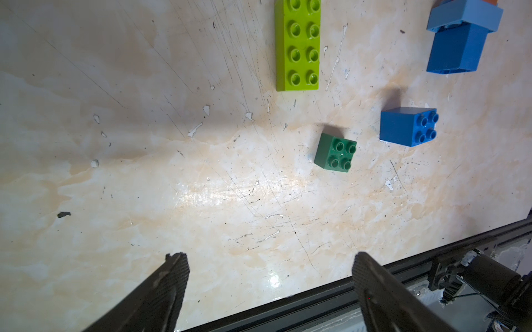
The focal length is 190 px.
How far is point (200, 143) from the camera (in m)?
0.157
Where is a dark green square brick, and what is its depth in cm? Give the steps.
Position in the image: (337, 149)
Edge pixels: (317, 149), (352, 158)
Size in pixels = √((352 − 317)² + (158 − 149)²) = 36 px
True size ≈ 3.6 cm
Distance from the camera = focal length × true size ÷ size in pixels = 190 × 3.6 ÷ 36 = 19.0 cm
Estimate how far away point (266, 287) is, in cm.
22.6
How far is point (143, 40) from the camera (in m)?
0.128
